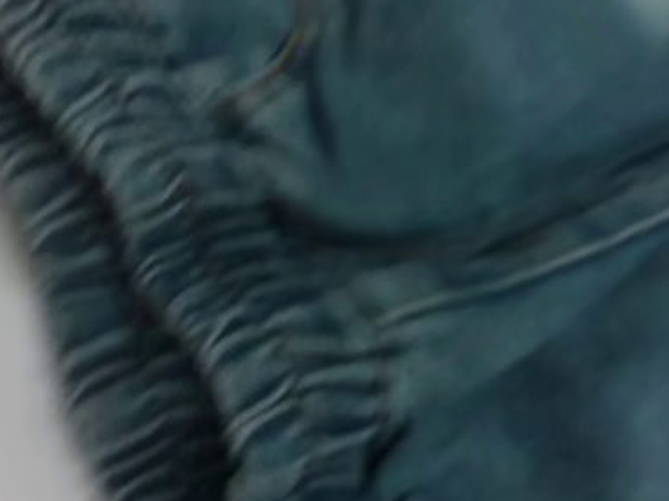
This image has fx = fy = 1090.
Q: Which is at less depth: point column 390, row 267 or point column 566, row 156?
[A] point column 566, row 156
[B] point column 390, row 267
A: B
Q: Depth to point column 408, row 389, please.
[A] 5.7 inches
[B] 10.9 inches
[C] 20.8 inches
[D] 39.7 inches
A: B
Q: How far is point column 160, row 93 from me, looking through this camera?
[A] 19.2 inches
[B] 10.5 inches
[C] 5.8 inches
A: B
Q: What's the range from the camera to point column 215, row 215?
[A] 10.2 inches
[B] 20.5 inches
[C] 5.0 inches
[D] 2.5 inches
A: A
